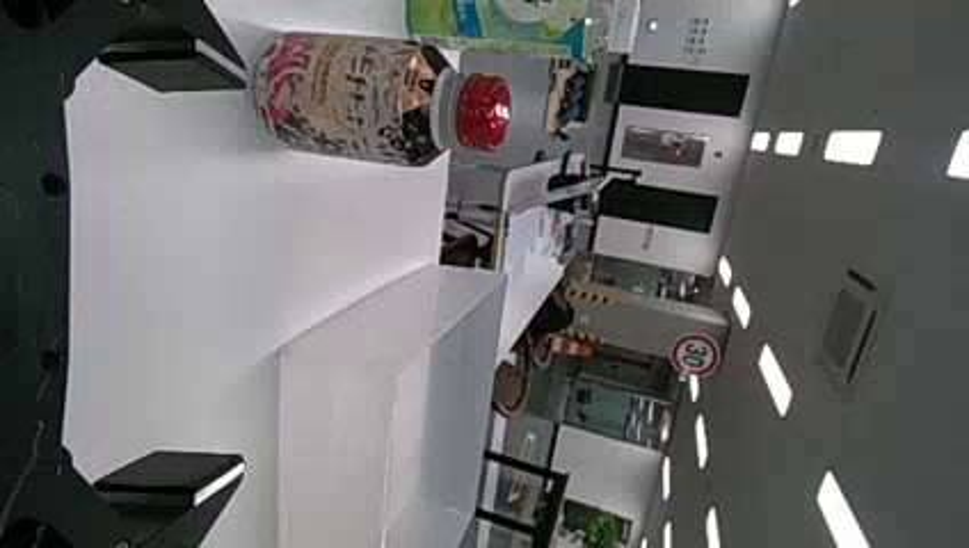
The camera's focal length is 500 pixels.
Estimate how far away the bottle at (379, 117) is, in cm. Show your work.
Real size ≈ 5.8 cm
Edge pixels: (375, 160), (389, 39)
Size in pixels = √((389 − 375)² + (160 − 39)²) = 122 px
Distance = focal length × real size ÷ size in pixels = 500 × 5.8 ÷ 122 = 23.8 cm
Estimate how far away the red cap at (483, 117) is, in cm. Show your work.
Real size ≈ 3.5 cm
Edge pixels: (480, 149), (487, 77)
Size in pixels = √((487 − 480)² + (149 − 77)²) = 72 px
Distance = focal length × real size ÷ size in pixels = 500 × 3.5 ÷ 72 = 24.3 cm
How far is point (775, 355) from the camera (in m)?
5.534
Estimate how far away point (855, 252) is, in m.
4.096
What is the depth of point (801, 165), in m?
6.209
